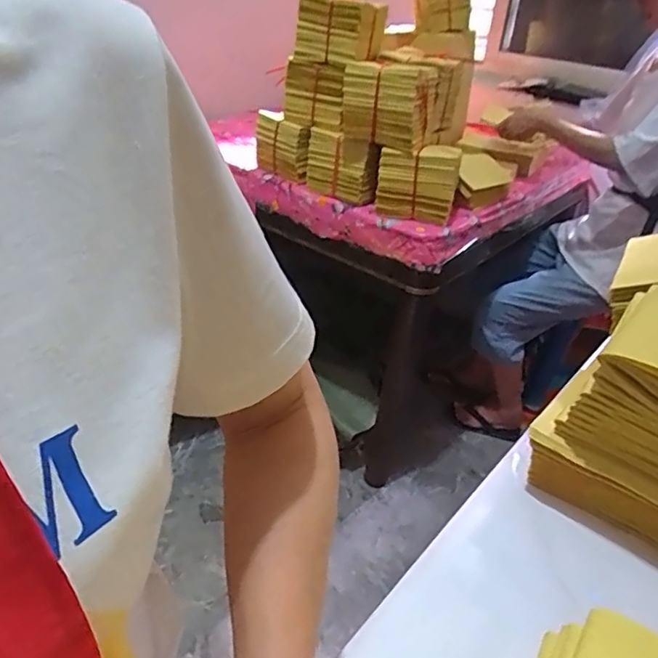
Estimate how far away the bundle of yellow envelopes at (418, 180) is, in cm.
124.7
